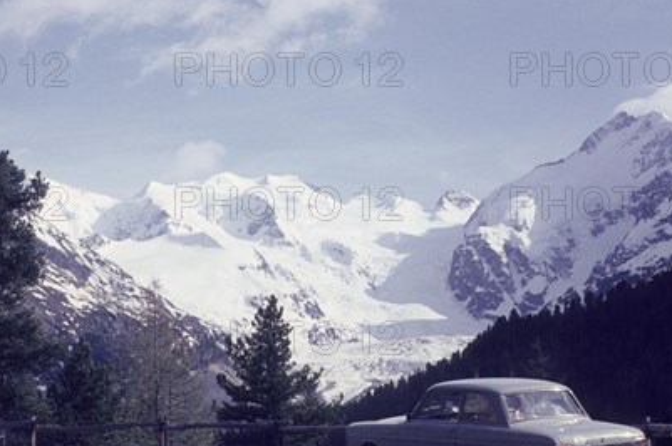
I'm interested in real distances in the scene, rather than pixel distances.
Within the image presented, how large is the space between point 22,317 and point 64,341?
2124 mm

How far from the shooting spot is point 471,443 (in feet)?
57.1

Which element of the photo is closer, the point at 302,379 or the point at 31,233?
the point at 31,233

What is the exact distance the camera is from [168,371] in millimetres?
54327

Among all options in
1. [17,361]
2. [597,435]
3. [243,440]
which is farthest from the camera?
[243,440]

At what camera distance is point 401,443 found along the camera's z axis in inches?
734

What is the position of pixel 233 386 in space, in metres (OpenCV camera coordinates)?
(-4.45, 7.11, 53.59)

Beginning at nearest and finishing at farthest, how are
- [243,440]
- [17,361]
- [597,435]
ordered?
[597,435]
[17,361]
[243,440]

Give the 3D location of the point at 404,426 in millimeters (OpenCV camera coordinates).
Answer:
(1043, 3091, 18687)

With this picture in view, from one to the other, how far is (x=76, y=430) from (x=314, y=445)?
2531 cm

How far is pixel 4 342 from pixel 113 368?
42.5 feet

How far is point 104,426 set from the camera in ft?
100

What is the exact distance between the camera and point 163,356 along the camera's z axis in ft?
180

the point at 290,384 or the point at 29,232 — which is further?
the point at 290,384

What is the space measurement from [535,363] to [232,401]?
18.2 meters

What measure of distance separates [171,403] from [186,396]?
46.2 inches

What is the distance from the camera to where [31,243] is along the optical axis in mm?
39608

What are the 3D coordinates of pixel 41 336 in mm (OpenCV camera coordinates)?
(-9425, 3616, 39421)

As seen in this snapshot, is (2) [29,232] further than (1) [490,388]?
Yes

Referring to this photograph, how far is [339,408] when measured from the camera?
62877mm

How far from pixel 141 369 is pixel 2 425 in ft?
74.6

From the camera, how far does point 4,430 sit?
35.4 metres

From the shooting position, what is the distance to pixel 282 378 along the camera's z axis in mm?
52908
